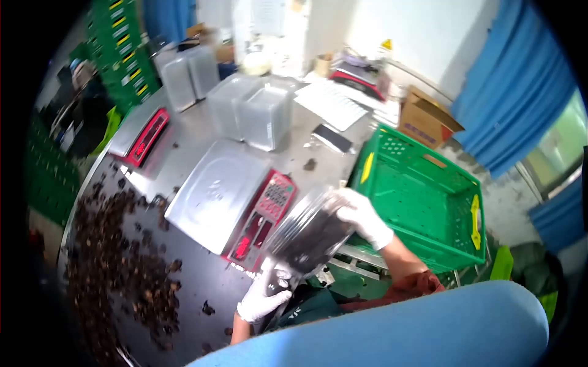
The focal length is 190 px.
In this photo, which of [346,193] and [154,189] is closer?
[346,193]

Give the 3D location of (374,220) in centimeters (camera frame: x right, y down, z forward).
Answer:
(11.8, 6.0, 34.0)

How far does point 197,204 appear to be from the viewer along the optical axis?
440mm

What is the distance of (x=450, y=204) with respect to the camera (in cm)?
76.2

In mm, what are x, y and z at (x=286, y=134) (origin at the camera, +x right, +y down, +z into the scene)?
(-93, -200, 670)

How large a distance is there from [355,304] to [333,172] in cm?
47.1

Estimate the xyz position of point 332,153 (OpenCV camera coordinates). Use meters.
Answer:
(0.075, -0.133, 0.697)

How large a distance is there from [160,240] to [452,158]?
1.86m

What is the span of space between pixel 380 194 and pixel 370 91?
517mm

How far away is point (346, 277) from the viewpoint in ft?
3.87

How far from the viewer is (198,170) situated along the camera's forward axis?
477 millimetres

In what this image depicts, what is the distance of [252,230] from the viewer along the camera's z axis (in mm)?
483

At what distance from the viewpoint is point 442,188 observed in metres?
0.79

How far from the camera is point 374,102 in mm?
843

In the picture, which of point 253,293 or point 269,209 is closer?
point 253,293

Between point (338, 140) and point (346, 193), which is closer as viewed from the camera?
point (346, 193)

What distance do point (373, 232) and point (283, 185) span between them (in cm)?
31.2

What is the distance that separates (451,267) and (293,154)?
80.8 centimetres

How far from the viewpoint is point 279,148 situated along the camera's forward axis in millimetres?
656

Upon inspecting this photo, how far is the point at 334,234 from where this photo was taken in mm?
347

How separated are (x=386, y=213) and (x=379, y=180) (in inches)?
5.79
